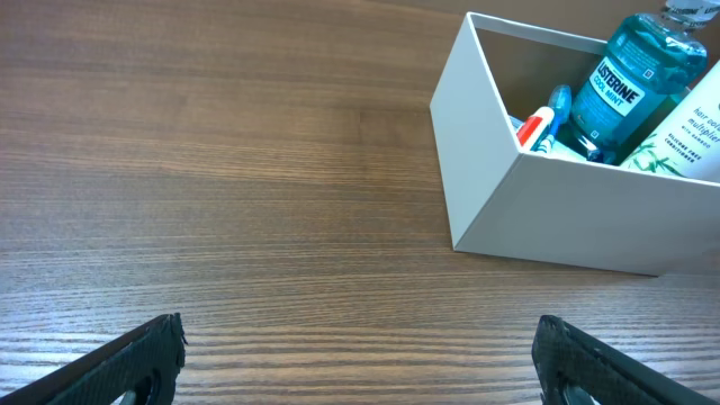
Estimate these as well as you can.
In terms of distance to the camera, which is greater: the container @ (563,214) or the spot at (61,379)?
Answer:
My answer is the container @ (563,214).
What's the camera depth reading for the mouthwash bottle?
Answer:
The mouthwash bottle sits about 29.9 centimeters away.
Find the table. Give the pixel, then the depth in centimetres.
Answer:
(203,169), 28.5 centimeters
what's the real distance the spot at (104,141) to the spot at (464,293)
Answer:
That's roughly 29.8 centimeters.
